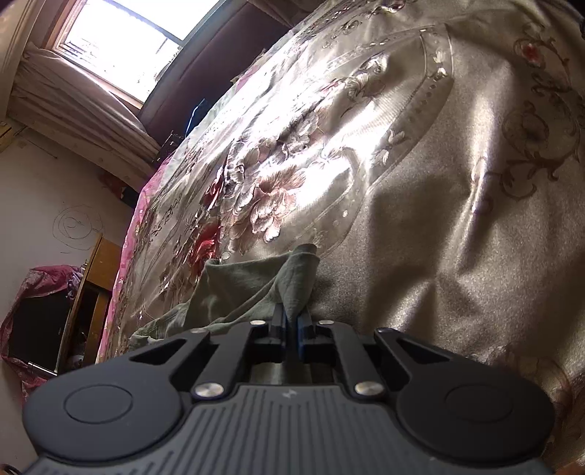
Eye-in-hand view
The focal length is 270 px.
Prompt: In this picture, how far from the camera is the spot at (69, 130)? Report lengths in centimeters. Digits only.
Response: 173.8

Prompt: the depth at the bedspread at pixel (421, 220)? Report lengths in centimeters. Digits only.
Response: 14.3

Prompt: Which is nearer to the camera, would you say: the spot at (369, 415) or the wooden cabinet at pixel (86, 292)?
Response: spot at (369, 415)

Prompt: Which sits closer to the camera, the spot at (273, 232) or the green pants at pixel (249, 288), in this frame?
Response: green pants at pixel (249, 288)

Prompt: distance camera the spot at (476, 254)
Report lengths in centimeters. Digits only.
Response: 11.0

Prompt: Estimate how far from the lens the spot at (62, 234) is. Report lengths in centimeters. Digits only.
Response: 166.1

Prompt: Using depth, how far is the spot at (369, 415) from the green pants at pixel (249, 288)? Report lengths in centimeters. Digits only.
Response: 15.7

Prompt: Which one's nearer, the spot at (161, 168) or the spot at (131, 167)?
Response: spot at (161, 168)

